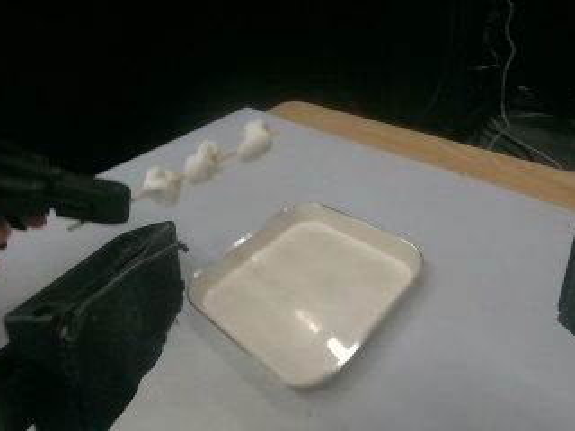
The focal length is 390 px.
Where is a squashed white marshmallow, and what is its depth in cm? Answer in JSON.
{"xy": [202, 166], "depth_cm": 22.7}
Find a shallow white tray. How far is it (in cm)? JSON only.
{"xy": [300, 291], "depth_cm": 31.4}
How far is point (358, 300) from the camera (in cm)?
30.0
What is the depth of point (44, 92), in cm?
91.8
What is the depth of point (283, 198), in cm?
42.9
